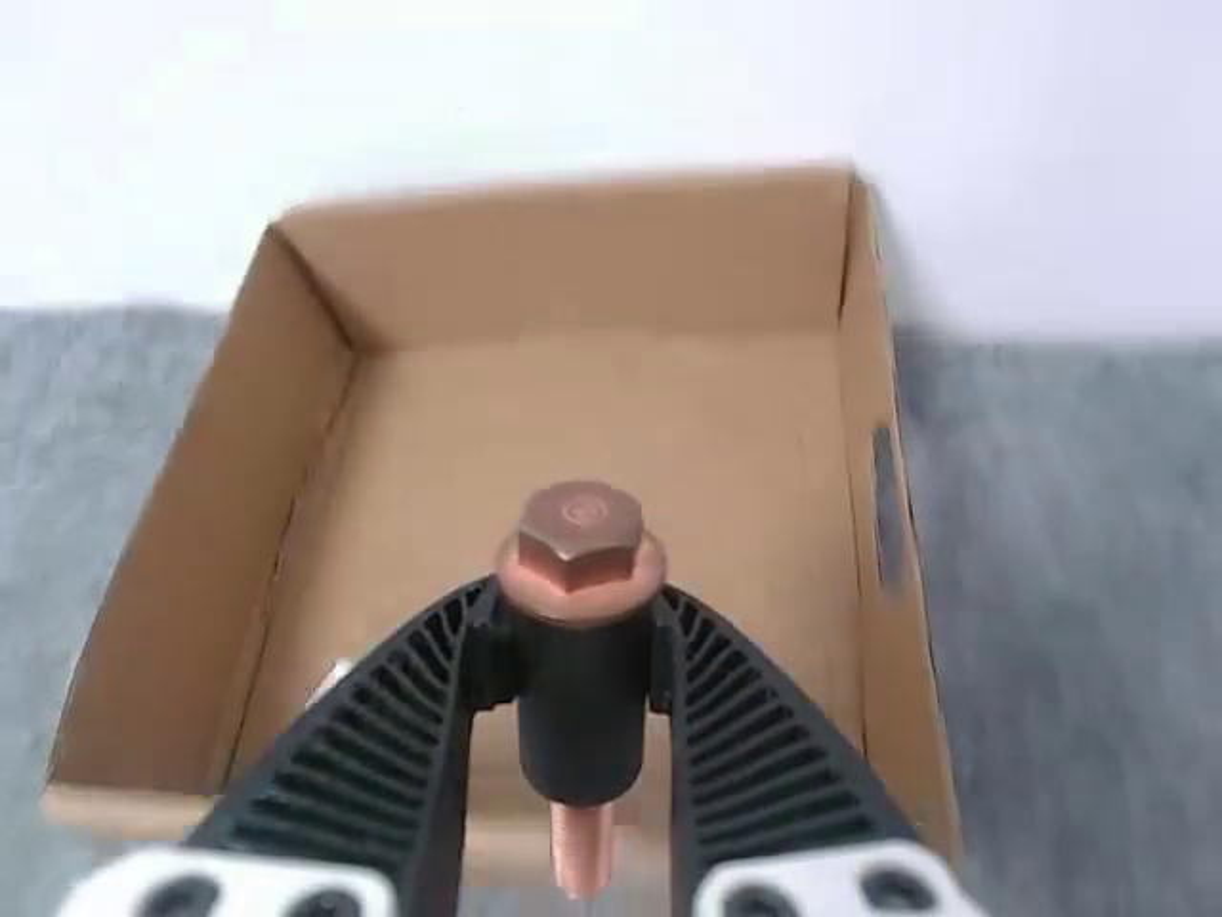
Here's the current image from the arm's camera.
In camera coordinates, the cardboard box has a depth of 336 mm.
